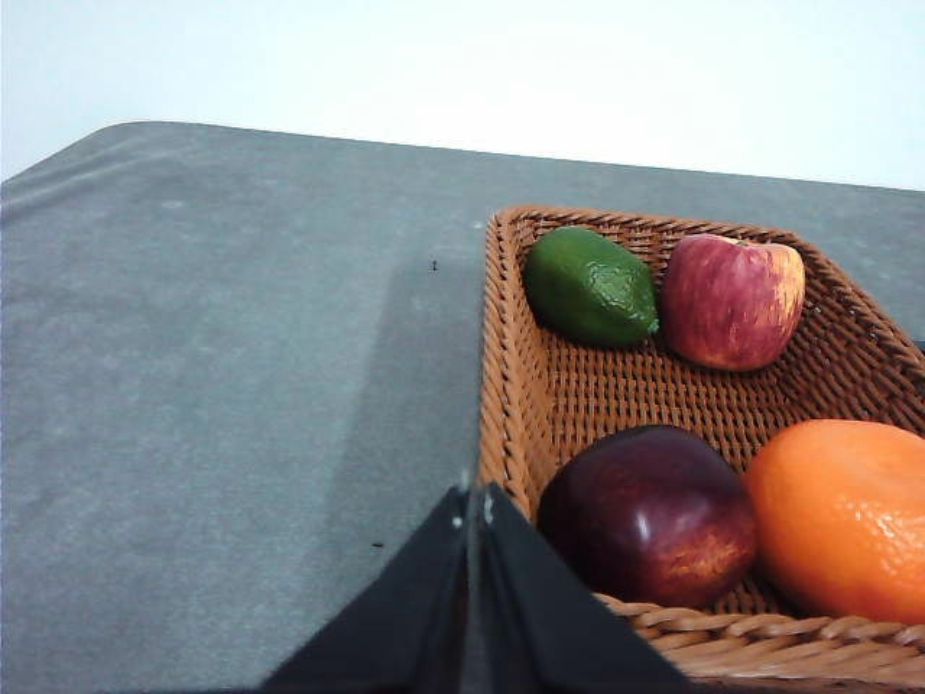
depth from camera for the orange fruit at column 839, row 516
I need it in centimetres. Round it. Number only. 20
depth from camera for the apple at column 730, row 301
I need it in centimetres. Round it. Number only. 32
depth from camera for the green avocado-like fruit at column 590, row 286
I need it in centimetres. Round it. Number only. 35
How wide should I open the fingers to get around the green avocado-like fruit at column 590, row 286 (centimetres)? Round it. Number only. 6
